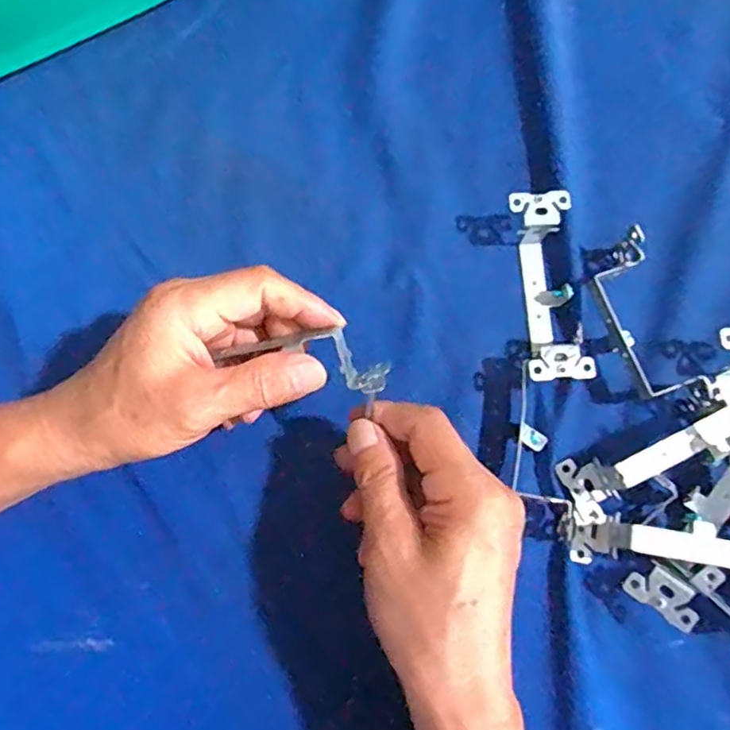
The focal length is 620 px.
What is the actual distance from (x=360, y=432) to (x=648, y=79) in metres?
0.295

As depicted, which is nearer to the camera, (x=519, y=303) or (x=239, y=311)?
(x=239, y=311)

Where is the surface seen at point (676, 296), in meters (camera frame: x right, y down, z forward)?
(0.177, -0.039, 0.356)

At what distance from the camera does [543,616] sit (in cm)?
32.1

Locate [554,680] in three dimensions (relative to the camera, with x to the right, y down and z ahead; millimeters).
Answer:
(93, 156, 306)

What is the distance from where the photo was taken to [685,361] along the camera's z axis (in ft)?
1.120

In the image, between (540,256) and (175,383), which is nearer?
(175,383)

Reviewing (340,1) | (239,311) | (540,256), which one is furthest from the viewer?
(340,1)

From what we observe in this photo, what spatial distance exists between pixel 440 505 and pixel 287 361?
0.303 feet

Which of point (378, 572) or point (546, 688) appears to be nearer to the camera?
point (378, 572)

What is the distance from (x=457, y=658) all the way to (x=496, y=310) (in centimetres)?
19.0

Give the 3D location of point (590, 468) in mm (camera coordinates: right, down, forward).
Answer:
(120, 55, 330)

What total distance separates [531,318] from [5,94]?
0.354m

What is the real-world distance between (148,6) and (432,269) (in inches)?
10.04

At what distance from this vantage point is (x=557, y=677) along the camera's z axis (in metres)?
0.307

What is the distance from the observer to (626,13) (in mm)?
398

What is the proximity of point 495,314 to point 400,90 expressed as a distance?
0.515ft

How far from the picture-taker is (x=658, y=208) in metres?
0.372

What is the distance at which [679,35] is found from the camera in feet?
1.294

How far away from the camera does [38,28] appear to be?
376 mm

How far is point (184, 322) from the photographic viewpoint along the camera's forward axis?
0.268 meters

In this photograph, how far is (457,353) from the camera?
0.350 meters

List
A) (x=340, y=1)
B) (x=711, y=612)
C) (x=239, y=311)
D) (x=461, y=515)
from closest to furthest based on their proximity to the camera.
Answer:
(x=461, y=515) < (x=239, y=311) < (x=711, y=612) < (x=340, y=1)
